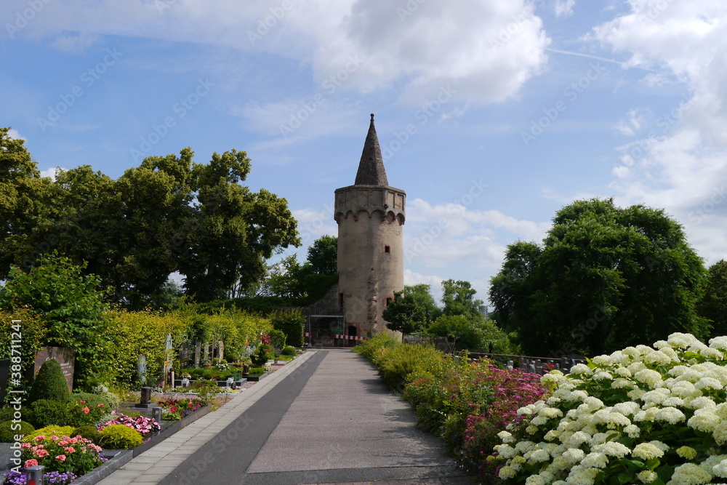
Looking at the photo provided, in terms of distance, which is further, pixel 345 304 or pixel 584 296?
pixel 345 304

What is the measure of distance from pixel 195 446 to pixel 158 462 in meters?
1.04

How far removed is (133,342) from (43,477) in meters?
7.97

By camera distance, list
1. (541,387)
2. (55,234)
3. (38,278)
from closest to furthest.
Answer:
(541,387) < (38,278) < (55,234)

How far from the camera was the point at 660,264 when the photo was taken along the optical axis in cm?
3008

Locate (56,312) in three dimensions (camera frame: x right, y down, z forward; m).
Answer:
(-6.13, 1.39, 10.69)

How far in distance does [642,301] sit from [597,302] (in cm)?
444

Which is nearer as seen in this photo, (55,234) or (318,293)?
(55,234)

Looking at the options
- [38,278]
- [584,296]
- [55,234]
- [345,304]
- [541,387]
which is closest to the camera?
[541,387]

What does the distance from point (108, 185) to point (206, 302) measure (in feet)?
36.1

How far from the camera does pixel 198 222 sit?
4050cm

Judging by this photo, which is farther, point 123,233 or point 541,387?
point 123,233

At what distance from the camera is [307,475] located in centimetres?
715

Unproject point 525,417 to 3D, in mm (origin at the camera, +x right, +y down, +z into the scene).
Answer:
(1845, 1990, 6105)

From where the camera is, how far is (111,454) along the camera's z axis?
7656mm

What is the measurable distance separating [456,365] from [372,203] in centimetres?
3671

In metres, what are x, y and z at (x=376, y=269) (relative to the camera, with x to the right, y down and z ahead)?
(1.22, 2.44, 48.53)

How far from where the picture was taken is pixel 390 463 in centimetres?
777

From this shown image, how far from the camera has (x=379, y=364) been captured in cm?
1977

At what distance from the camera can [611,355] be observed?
6035mm

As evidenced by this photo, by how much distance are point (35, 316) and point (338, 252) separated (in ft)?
133

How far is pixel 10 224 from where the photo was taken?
3816 centimetres

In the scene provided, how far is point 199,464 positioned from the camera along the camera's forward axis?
7680 millimetres
